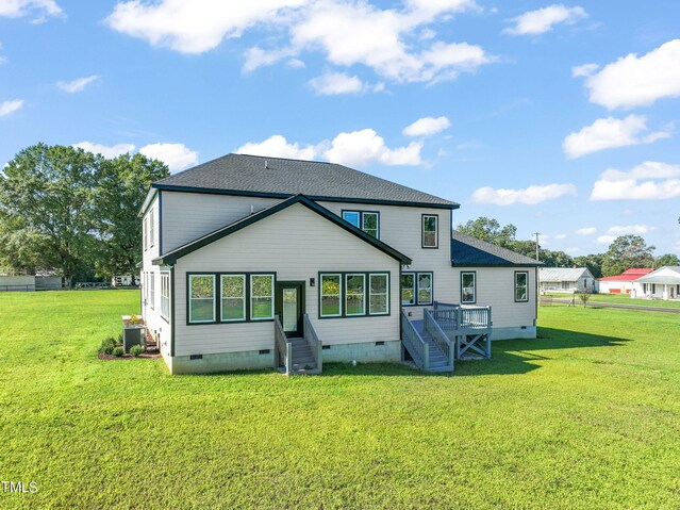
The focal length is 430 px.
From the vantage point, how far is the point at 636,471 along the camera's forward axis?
23.0 feet

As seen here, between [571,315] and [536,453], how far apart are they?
28.8m

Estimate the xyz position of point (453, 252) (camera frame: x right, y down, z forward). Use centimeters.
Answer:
(537, -10, 2027)

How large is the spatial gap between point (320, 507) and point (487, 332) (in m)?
11.7

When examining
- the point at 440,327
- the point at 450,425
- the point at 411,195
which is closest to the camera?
the point at 450,425

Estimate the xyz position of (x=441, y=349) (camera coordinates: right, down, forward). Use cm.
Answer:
(349, 327, 1485)

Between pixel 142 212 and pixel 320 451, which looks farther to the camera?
pixel 142 212

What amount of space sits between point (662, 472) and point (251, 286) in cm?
1035

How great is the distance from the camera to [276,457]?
719 cm

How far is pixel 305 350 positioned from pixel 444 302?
787 centimetres

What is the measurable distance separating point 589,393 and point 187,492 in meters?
10.1

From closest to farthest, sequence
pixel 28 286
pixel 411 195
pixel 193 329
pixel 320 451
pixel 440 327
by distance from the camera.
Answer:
pixel 320 451
pixel 193 329
pixel 440 327
pixel 411 195
pixel 28 286

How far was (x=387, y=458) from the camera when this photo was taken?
7255mm

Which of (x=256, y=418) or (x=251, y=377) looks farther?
(x=251, y=377)

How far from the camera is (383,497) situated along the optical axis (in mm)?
6051

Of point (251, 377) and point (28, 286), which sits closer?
point (251, 377)

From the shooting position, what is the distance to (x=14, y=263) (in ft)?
177

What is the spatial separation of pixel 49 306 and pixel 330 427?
30770 millimetres

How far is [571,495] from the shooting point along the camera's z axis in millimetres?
6242

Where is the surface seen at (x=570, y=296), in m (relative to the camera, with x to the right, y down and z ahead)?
(34.13, 6.13, 63.54)

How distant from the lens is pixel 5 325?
2120 cm

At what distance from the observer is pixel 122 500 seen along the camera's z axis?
5.84 metres

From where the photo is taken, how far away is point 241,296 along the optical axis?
1297 cm
